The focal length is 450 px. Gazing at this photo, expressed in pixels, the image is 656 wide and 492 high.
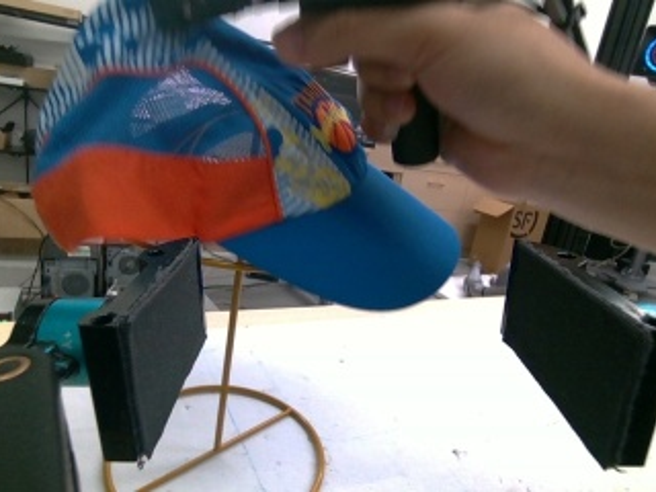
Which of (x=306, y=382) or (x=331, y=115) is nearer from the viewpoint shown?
(x=331, y=115)

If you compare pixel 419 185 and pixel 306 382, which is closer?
pixel 306 382

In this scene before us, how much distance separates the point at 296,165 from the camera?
19.6 centimetres

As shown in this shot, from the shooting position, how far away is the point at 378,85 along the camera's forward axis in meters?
0.204

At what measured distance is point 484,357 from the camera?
56.3 centimetres

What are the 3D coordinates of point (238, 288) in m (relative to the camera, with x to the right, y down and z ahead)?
(-0.060, 0.028, 0.299)

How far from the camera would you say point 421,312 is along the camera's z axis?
2.210ft

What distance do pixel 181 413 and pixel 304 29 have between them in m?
0.318

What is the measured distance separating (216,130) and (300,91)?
0.131 feet

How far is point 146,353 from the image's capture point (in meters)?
0.070

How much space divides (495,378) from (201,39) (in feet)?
1.557

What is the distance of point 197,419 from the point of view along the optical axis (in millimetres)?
365

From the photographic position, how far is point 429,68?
17.5cm

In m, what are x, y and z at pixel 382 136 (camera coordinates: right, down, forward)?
(0.027, -0.055, 0.224)

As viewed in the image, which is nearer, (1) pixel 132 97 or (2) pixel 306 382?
(1) pixel 132 97

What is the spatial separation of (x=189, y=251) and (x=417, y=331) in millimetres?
550

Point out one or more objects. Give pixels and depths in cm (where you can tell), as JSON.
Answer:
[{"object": "gold wire stand", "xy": [222, 421]}, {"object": "blue cap", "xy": [226, 154], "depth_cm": 19.2}]

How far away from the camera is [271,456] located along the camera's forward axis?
0.340 metres
